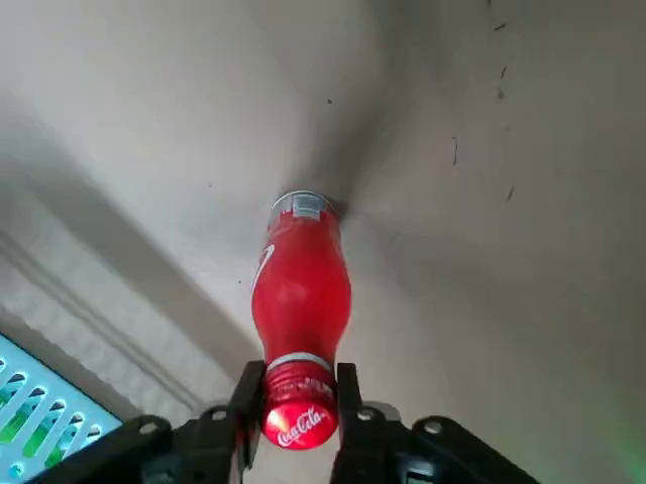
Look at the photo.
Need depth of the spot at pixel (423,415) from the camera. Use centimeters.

Looks like 40 cm.

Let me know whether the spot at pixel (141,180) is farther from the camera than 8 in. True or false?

true

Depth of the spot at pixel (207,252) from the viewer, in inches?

Somewhere near 12 in.

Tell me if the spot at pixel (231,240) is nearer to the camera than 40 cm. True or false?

true

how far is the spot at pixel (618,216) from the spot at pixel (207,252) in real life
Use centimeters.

Roughly 33 cm in a straight line.

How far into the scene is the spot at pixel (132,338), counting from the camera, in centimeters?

33 cm or so.

